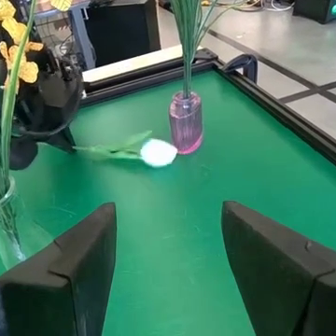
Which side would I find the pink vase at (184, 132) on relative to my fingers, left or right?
Right.

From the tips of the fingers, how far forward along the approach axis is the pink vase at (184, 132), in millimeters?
334 mm.

